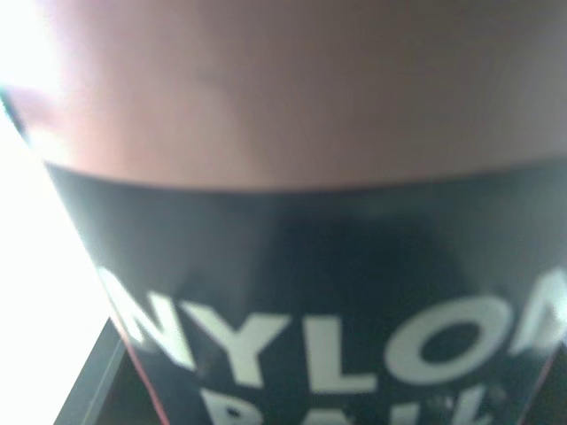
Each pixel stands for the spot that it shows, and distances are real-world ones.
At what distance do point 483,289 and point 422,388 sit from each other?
0.027 metres

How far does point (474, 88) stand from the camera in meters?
0.045

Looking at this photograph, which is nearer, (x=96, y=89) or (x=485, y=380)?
(x=96, y=89)

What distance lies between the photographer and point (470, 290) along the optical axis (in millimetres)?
60

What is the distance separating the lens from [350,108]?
4.6 cm

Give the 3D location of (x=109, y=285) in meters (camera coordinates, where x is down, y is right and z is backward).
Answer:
(0.016, -0.038, -0.075)

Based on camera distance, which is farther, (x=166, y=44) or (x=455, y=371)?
(x=455, y=371)

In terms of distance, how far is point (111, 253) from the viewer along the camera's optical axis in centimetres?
6.8

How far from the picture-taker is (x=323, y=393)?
7.3 cm

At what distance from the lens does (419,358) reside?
0.068 meters

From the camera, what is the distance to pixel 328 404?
2.92 inches

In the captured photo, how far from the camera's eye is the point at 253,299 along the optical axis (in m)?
0.062

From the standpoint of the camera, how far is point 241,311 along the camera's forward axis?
64 mm

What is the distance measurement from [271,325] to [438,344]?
3.2cm

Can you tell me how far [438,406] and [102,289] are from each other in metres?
0.080

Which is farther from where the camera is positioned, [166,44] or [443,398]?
[443,398]

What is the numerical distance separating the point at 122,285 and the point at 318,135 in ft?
0.171

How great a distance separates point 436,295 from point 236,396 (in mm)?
49

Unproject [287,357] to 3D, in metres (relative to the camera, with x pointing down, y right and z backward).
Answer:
(0.029, 0.001, -0.068)

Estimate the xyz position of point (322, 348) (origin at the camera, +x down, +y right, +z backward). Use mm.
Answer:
(26, 7, -65)

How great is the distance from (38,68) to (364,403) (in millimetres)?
87
